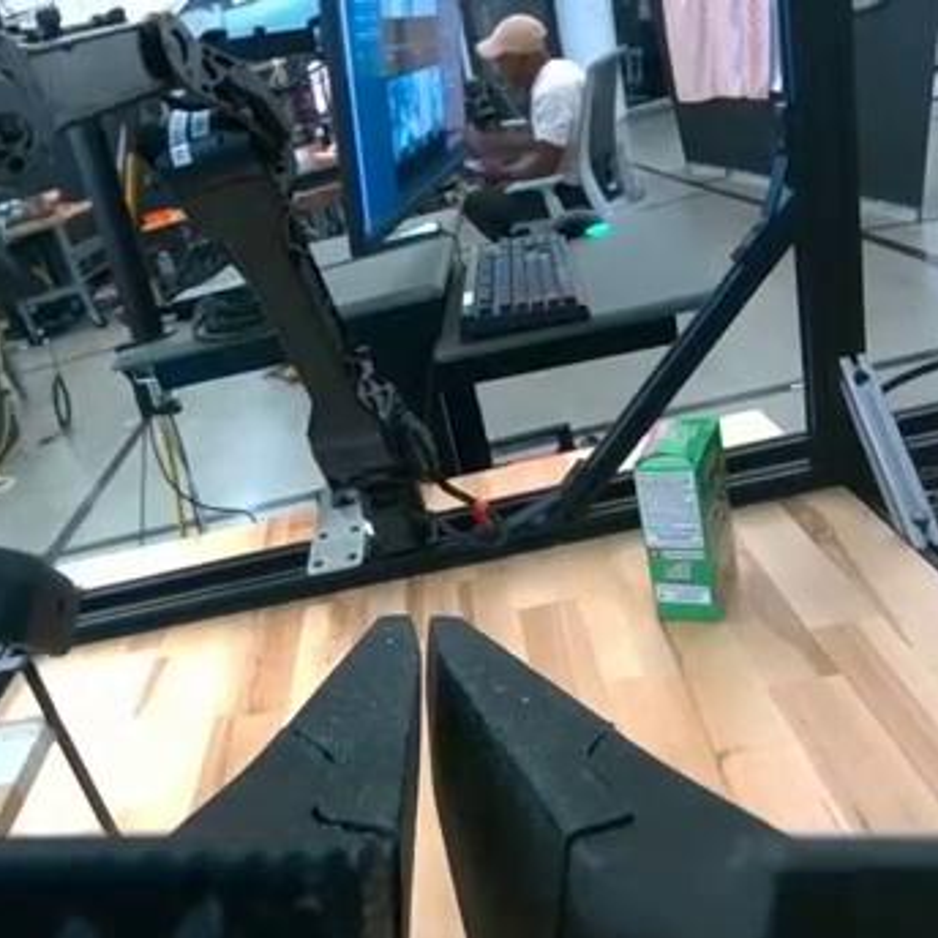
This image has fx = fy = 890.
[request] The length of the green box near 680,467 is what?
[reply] Around 0.137 meters
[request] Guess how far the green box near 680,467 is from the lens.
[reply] Around 0.555 meters
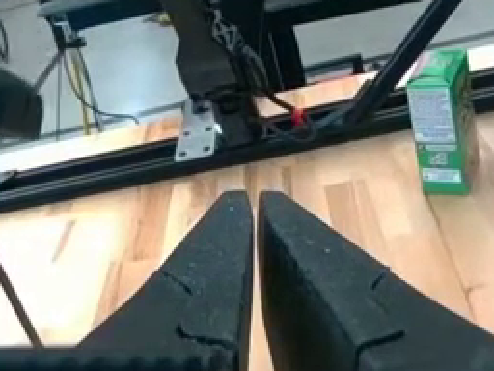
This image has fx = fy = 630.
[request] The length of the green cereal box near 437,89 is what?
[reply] Around 0.135 meters
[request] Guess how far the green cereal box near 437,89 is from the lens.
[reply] Around 0.556 meters
